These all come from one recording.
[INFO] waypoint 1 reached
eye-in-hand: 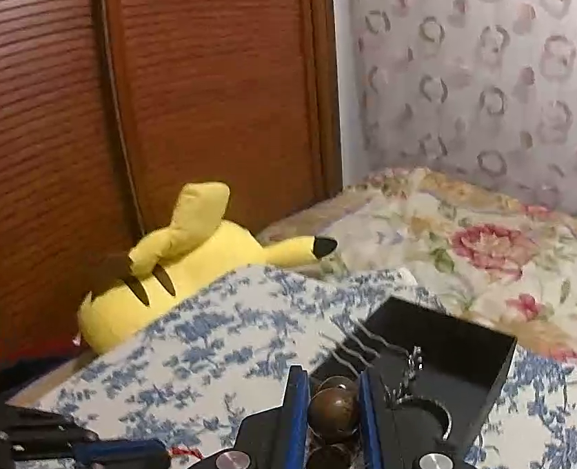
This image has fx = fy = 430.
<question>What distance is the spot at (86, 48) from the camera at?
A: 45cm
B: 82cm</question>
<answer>B</answer>
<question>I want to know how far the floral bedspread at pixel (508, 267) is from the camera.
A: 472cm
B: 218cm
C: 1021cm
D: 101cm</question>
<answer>D</answer>
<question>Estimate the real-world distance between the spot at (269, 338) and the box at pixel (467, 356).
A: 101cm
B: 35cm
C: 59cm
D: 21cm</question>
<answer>D</answer>
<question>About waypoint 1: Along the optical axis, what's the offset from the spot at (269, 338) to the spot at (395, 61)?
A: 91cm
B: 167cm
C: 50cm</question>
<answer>B</answer>
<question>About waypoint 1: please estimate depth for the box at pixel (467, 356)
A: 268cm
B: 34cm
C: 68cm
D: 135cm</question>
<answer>B</answer>
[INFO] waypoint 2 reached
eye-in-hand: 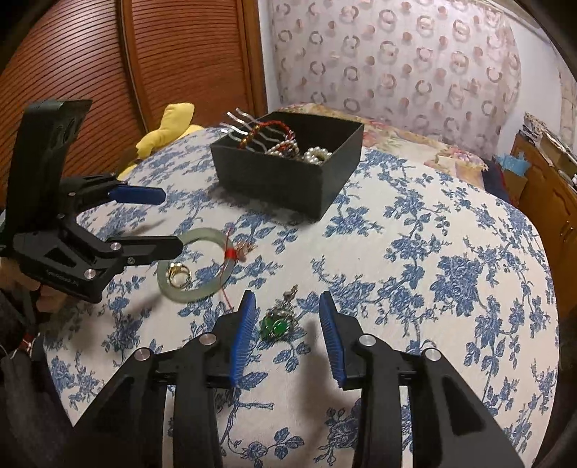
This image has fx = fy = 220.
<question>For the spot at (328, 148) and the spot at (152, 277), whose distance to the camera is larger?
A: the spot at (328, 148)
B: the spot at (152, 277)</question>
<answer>A</answer>
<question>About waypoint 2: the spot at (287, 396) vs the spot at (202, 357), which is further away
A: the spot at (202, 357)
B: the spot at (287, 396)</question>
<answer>B</answer>
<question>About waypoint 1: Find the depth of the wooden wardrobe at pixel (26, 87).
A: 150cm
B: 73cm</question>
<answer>B</answer>
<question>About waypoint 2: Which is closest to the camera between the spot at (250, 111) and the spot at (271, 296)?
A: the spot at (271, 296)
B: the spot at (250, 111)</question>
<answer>A</answer>
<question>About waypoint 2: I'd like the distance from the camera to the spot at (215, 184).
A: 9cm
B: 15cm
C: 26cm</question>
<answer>C</answer>
